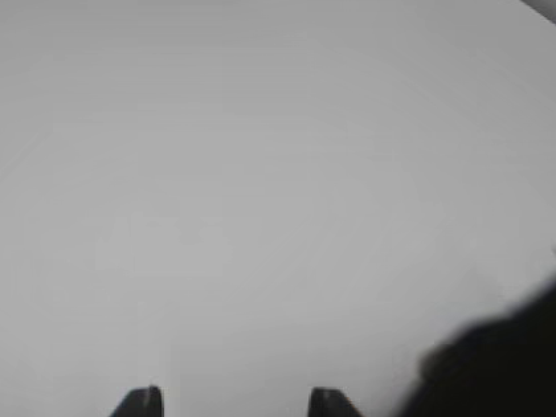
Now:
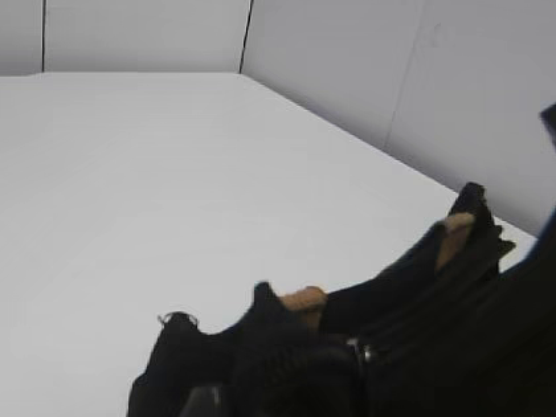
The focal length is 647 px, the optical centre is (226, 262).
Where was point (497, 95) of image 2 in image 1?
out of view
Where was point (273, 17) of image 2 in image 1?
out of view
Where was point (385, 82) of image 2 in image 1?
out of view
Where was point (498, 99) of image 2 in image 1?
out of view
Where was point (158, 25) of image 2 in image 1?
out of view
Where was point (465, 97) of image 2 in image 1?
out of view
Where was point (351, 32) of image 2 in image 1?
out of view
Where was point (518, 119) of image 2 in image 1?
out of view
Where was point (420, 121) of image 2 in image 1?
out of view
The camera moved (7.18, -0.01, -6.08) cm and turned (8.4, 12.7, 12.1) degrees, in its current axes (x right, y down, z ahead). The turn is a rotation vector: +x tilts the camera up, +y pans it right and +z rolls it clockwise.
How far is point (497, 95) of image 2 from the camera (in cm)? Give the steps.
Same point in image 1: out of view, so can't triangulate
Depth: about 81.4 cm
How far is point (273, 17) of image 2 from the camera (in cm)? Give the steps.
Same point in image 1: out of view, so can't triangulate
Depth: about 104.5 cm
